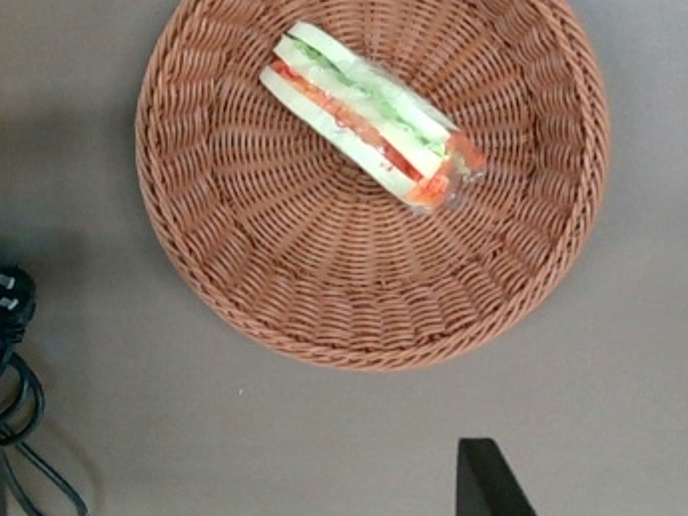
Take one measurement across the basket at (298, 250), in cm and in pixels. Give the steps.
True size ≈ 29.1 cm
Opposite edges: (138, 138), (607, 138)
Apparent size = 607 - 138 = 469 px
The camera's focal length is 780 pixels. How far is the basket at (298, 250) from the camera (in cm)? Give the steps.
Distance from the camera = focal length · true size / apparent size = 780 · 29.1 / 469 = 48.4 cm
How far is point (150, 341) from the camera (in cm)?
57.8
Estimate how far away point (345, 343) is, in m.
0.513
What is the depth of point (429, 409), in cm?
58.3
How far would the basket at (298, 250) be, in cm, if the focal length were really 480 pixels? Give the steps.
Distance from the camera = focal length · true size / apparent size = 480 · 29.1 / 469 = 29.8 cm
